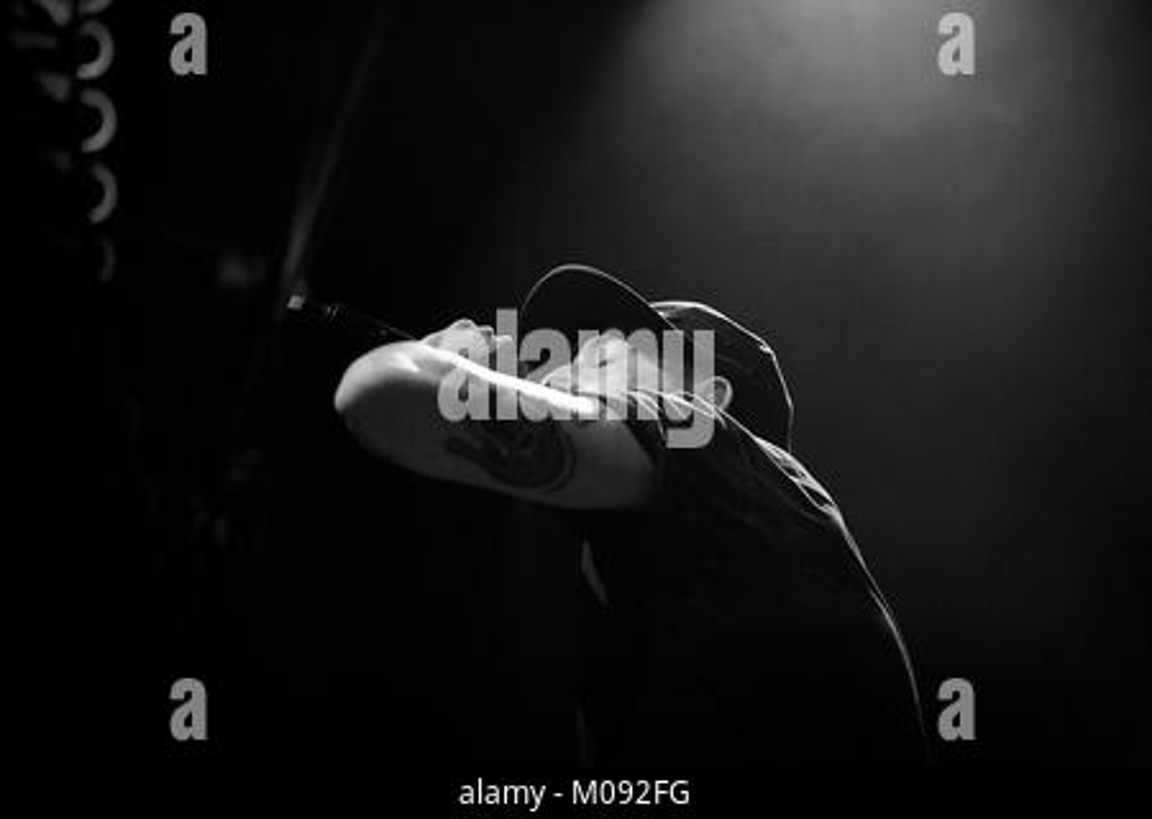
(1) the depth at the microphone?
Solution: roughly 1069 millimeters
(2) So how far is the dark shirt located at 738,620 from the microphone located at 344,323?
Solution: roughly 459 millimeters
